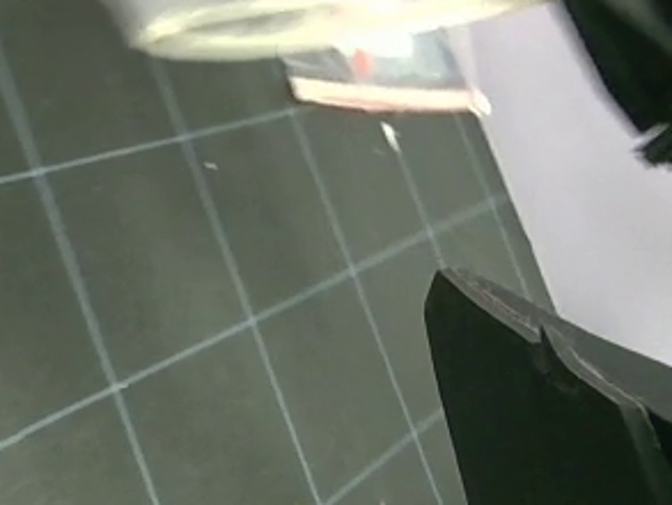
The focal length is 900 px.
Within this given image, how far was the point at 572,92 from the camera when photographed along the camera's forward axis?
0.790m

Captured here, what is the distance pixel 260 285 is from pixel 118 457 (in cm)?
14.0

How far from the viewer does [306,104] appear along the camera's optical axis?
0.592 meters

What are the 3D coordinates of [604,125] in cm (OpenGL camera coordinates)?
(22.0, 10.7, -78.6)

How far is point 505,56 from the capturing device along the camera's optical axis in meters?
0.808

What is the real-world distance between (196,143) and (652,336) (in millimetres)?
476

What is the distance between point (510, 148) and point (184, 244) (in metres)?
0.426

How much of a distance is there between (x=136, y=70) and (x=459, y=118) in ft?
1.127

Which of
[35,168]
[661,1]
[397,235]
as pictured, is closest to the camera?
[661,1]

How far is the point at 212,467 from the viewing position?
45.4 cm

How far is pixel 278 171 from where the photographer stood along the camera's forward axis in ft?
1.812

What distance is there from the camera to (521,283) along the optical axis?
75.5 cm

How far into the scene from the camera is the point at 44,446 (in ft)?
1.252

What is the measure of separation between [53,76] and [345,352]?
0.242 m

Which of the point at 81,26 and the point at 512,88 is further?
the point at 512,88

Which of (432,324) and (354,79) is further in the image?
(354,79)

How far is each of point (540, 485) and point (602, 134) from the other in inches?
28.18

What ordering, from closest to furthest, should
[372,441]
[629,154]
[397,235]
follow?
[372,441]
[397,235]
[629,154]

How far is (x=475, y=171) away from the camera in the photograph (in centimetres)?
74.9

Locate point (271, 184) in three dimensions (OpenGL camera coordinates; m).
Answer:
(-0.039, 0.041, -0.545)

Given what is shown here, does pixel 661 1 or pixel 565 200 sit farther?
pixel 565 200

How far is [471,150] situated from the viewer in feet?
2.468

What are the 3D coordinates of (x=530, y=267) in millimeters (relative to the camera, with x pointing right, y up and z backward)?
(156, -10, -776)
